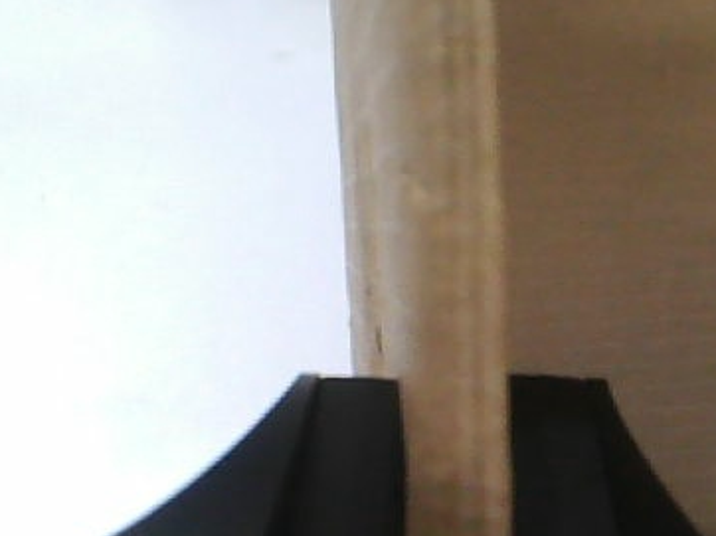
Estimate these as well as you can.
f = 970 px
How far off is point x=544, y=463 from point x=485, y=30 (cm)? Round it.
4 cm

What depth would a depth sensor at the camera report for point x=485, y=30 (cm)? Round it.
8 cm

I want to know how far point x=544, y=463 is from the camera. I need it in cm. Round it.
9 cm

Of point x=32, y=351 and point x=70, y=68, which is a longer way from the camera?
point x=70, y=68

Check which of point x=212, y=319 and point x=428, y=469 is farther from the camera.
point x=212, y=319

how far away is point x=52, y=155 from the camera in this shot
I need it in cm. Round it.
64 cm

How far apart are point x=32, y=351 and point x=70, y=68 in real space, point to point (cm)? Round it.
23 cm

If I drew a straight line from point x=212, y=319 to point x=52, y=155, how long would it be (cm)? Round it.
17 cm

